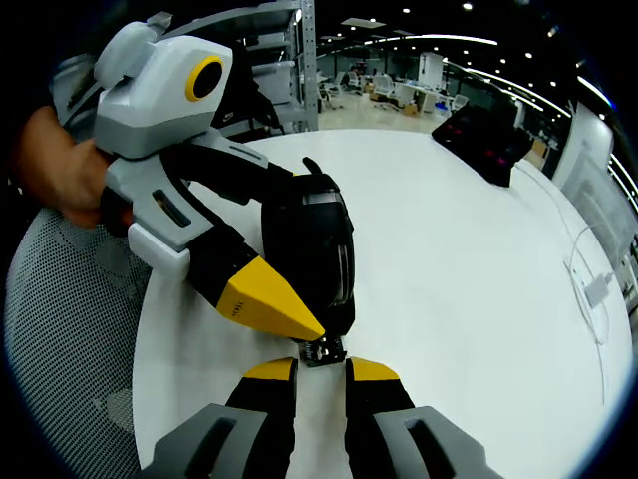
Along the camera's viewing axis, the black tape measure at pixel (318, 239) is 9.9 centimeters out.
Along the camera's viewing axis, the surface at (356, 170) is 28.5 centimeters out.
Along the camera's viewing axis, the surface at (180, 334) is 14.0 centimeters out.
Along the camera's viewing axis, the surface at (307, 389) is 11.8 centimeters out.
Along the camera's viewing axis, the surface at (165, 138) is 8.5 centimeters out.
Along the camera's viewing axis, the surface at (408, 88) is 255.6 centimeters out.
